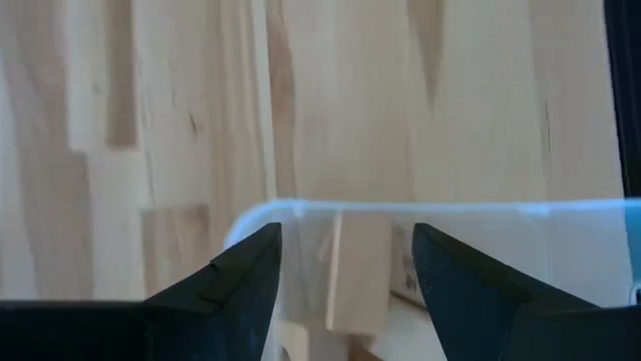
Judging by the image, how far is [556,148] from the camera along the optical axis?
214 mm

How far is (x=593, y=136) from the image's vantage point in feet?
0.704

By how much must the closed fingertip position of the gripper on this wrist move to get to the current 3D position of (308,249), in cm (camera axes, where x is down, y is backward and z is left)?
(2.3, -9.8, 1.9)

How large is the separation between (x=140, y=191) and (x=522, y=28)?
27.6 centimetres

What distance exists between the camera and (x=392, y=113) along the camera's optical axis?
21.3 cm

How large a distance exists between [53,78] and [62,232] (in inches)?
3.96

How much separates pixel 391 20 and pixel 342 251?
15.7 cm

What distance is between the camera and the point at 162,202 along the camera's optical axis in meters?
0.209

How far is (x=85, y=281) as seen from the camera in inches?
8.10

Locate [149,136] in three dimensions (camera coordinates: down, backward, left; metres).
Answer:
(-0.030, -0.210, 0.113)

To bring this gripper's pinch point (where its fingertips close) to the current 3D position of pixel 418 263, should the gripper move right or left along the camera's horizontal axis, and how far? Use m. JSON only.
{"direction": "right", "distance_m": 0.020}

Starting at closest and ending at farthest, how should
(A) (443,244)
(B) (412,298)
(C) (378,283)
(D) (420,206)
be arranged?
(A) (443,244)
(C) (378,283)
(B) (412,298)
(D) (420,206)

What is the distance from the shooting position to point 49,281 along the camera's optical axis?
205 mm

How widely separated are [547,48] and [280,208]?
208 mm

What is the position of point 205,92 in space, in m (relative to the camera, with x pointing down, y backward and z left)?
(-0.059, -0.212, 0.077)

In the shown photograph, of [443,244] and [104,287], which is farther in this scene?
[104,287]

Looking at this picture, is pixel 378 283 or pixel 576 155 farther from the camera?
pixel 576 155

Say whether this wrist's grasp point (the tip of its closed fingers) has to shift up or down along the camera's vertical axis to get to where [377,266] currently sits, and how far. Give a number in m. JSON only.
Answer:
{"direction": "down", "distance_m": 0.023}

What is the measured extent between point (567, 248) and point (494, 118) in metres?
0.097

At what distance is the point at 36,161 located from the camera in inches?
8.20

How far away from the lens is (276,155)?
211 mm

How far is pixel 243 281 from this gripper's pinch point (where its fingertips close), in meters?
0.051

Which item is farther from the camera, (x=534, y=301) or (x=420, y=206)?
(x=420, y=206)

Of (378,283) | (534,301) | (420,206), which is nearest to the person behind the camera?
(534,301)

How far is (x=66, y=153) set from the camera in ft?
0.685

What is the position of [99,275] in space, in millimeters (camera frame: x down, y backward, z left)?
(59, -206, 143)

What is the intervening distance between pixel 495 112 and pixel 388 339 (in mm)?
159
